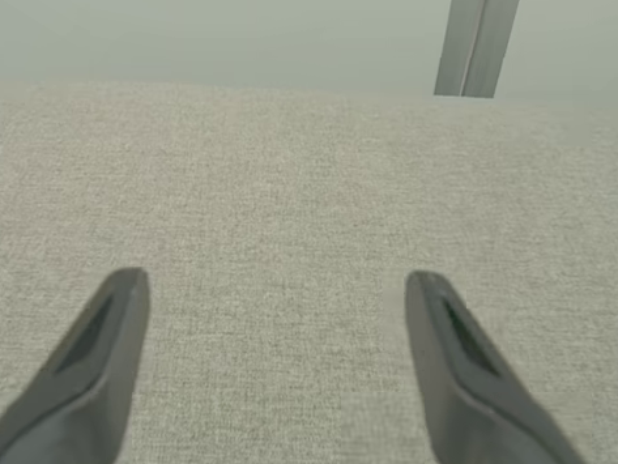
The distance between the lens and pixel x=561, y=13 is 770 mm.
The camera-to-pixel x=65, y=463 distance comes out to 73 mm.
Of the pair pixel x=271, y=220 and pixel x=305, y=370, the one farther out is pixel x=271, y=220.
